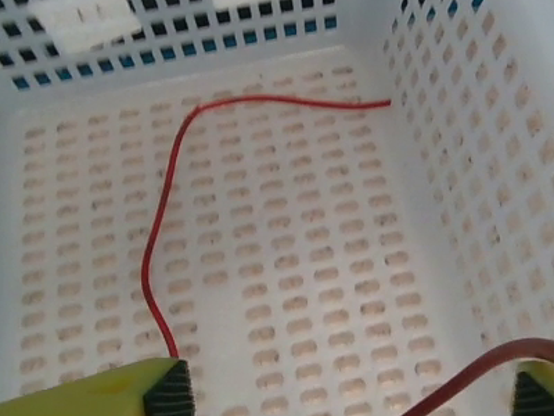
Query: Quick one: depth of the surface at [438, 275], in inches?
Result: 8.8 in
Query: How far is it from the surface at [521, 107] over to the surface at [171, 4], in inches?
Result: 6.6 in
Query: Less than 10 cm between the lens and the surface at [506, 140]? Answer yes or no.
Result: No
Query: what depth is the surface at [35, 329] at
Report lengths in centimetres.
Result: 23.9 cm
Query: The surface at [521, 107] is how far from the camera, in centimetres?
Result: 16.3 cm
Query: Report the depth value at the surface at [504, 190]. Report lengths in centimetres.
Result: 17.9 cm
